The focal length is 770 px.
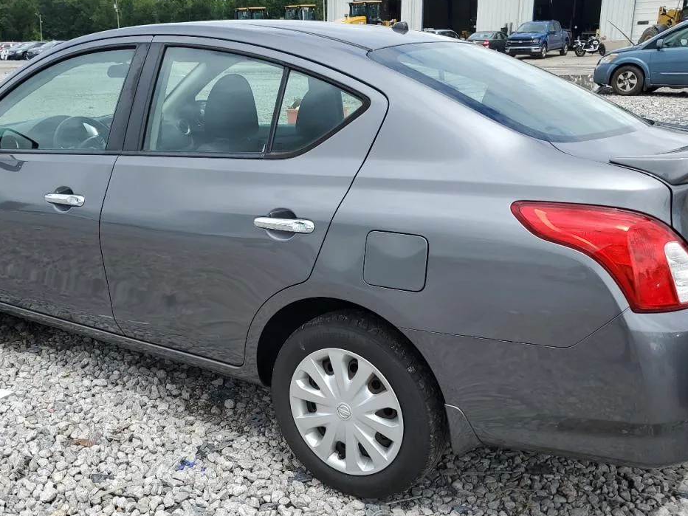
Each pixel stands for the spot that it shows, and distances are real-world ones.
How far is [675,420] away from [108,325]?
93.0 inches

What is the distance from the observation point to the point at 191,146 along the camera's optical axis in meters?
3.13

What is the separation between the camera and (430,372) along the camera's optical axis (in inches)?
101

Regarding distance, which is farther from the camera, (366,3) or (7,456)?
(366,3)

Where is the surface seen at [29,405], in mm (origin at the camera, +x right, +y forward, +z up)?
(-1515, 3624, -711)

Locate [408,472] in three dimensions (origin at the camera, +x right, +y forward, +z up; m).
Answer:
(0.22, 2.67, -0.75)

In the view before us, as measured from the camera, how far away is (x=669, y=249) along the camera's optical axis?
2.20m

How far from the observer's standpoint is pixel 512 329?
2.32 m

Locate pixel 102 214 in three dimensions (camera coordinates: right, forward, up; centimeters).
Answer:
(-103, 324, 19)

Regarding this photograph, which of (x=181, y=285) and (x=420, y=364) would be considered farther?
(x=181, y=285)

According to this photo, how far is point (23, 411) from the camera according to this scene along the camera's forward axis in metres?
3.56

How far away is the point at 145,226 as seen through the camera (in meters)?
3.10

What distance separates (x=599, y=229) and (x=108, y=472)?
2119 millimetres

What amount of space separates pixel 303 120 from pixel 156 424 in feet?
5.13

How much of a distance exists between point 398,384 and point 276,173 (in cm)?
88

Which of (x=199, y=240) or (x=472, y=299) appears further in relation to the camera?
(x=199, y=240)

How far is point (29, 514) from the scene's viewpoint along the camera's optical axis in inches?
110

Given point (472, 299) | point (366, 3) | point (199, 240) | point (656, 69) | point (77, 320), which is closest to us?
point (472, 299)

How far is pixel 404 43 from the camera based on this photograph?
3159mm

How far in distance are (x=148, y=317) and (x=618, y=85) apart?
52.4ft

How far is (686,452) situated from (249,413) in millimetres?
1918

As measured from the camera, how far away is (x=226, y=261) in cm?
289

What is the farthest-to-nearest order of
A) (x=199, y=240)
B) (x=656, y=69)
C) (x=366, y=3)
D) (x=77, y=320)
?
(x=366, y=3) > (x=656, y=69) > (x=77, y=320) > (x=199, y=240)
